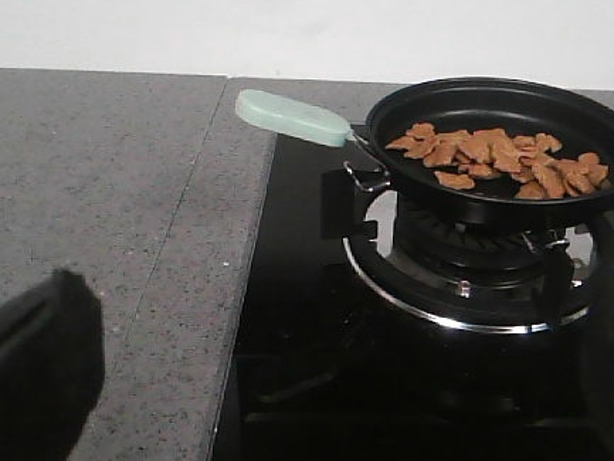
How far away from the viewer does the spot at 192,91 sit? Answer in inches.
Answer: approximately 26.2 inches
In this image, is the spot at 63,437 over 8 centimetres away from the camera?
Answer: yes
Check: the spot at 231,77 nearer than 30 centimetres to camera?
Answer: no
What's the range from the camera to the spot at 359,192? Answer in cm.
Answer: approximately 46.8 centimetres
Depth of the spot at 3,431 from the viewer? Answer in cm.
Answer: approximately 8.5 centimetres
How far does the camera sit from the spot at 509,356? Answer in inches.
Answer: approximately 14.9 inches
